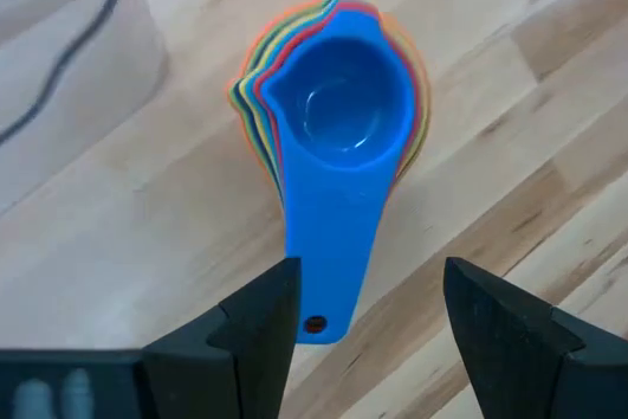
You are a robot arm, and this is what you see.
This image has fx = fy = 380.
If the end effector travels 9 cm straight along where it's pointed, does it stop short of the measuring cups @ 330,105? Answer: No
Gripper vs the measuring cups @ 330,105 in the camera picture: move up or move down to point straight at it? Answer: Up
Relative to the TCP, is the measuring cups @ 330,105 off to the right? Answer: No
